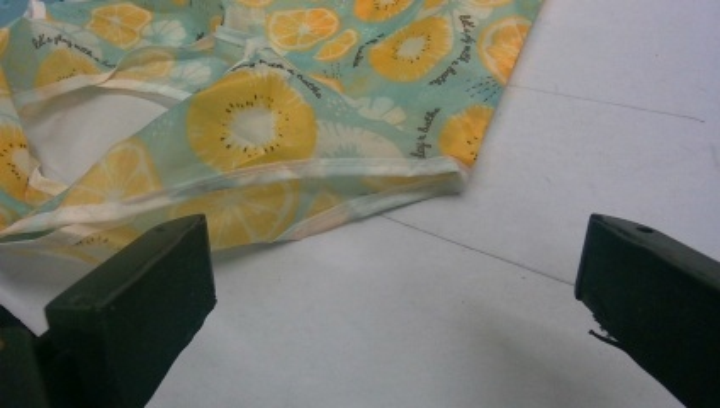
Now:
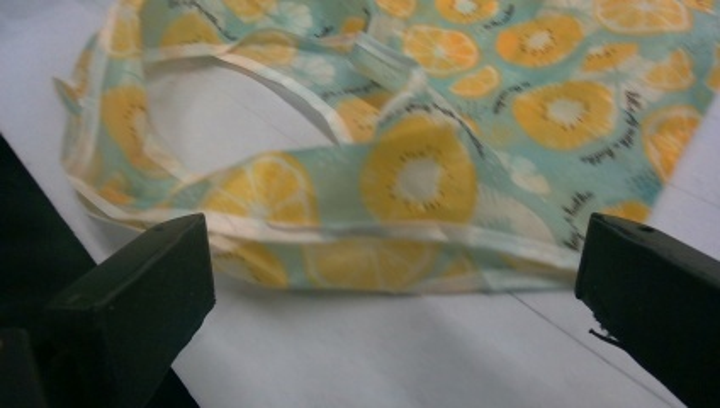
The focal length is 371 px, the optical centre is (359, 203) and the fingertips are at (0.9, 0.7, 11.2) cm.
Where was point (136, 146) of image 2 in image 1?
[20, 181]
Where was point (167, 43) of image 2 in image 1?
[43, 83]
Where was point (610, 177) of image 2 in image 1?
[453, 90]
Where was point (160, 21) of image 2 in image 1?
[29, 63]
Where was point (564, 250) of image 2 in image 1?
[412, 160]
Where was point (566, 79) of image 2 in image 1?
[412, 20]
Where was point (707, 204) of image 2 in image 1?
[547, 94]
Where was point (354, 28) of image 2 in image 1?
[215, 25]
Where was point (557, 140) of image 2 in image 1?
[408, 73]
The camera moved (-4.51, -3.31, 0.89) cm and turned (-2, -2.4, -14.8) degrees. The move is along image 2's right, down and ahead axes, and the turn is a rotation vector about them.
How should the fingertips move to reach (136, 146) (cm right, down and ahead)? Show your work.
In image 1: (20, 181)
Lens distortion: small
Without the rotation = (20, 181) rotated by (2, 2.4, 14.8) degrees = (63, 88)
Shift in x = 63 − 136 = -73 px
Pixels from centre = 63 − 359 = -296 px
Depth = (focal length × move right − pixels from centre × move ahead) / shift = (371 × (-4.51) − (-296) × 0.89) / (-73) = (-1673.21 − (-263.44)) / (-73) = -1409.77 / (-73) = 19.3 cm
Right of the camera = (x − centre x) × depth / focal length = (136 − 359) × 19.3 / 371 = -11.6 cm
Down from the camera = (y − centre y) × depth / focal length = (146 − 203) × 19.3 / 371 = -3.0 cm
Offset = (right, down, depth) − fingertips = (-11.6, -3.0, 19.3) − (0.9, 0.7, 11.2) = (-12.5, -3.7, 8.1) cm
Would the fingertips close on that exact spot? no
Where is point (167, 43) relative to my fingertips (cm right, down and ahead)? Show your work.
In image 1: (43, 83)
Lens distortion: small
Without the rotation = (43, 83) rotated by (2, 2.4, 14.8) degrees = (106, -1)
Shift in x = 106 − 167 = -61 px
Pixels from centre = 106 − 359 = -253 px
Depth = (focal length × move right − pixels from centre × move ahead) / shift = (371 × (-4.51) − (-253) × 0.89) / (-61) = (-1673.21 − (-225.17)) / (-61) = -1448.04 / (-61) = 23.7 cm
Right of the camera ≈ -12.5 cm
Down from the camera ≈ -10.3 cm
Offset = (right, down, depth) − fingertips = (-12.5, -10.3, 23.7) − (0.9, 0.7, 11.2) = (-13.4, -11.0, 12.5) cm
Would the fingertips close on that exact spot? no
